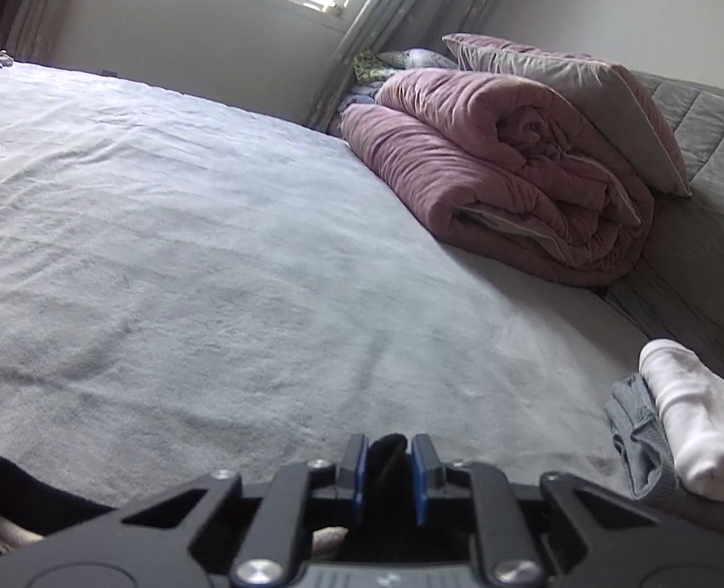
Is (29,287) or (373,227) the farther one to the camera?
(373,227)

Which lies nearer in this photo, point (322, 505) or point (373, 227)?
point (322, 505)

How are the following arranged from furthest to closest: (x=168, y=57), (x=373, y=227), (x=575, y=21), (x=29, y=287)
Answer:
1. (x=168, y=57)
2. (x=575, y=21)
3. (x=373, y=227)
4. (x=29, y=287)

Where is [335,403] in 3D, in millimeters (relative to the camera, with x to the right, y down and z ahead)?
(-14, 57, 228)

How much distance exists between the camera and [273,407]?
20.7cm

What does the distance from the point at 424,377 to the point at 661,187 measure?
2.616 ft

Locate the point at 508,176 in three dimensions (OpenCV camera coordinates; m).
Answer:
(0.229, -0.190, 0.657)

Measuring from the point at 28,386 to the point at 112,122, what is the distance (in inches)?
20.90

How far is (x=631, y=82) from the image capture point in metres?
0.56

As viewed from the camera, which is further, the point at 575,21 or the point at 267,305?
the point at 575,21

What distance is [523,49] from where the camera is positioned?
0.82 meters

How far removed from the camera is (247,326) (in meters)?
0.26

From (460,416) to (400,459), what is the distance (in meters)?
0.14

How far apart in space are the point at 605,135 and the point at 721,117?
1.400 ft

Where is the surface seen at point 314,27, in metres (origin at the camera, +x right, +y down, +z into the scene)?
(-0.247, -1.314, 1.873)

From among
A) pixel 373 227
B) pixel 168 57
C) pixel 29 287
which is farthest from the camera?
pixel 168 57

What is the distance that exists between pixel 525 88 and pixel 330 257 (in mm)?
466

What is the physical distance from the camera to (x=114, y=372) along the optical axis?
7.13 inches

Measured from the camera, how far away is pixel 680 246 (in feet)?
2.35

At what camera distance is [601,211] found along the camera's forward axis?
752mm

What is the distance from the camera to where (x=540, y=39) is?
1536 mm

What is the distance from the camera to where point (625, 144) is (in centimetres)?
68.3

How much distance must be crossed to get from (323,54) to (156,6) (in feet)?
2.90
